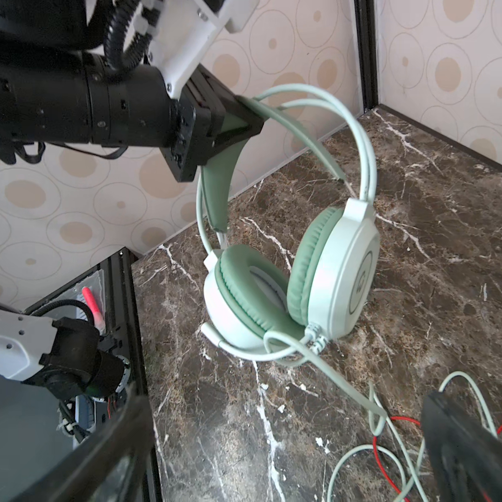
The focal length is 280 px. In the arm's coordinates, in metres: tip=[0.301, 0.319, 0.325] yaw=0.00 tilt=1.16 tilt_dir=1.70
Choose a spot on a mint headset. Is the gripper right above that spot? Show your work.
Mint headset: at (326, 269)
Spot straight below the gripper: (360, 464)
Gap right in the image ≈ 0.011 m, ignoring height (the point only appears left of the landing spot because of the viewpoint)
Gap up in the image ≈ 0.092 m
Image right, in the arm's axes = (cos(yaw), sin(yaw)) = (cos(0.00), sin(0.00)) = (1.000, 0.000)
Image up, in the arm's axes = (-sin(yaw), cos(yaw)) = (0.000, 1.000)
Move = gap right * image right + gap up * image up = 0.011 * (1.000, 0.000) + 0.092 * (0.000, 1.000) = (0.011, 0.092) m
New position = tip + move = (0.301, 0.319) + (0.011, 0.092) = (0.312, 0.411) m
Length of the move = sqrt(0.011^2 + 0.092^2) = 0.093 m
Lined up (within 0.02 m)? 0.093 >= 0.02, so no
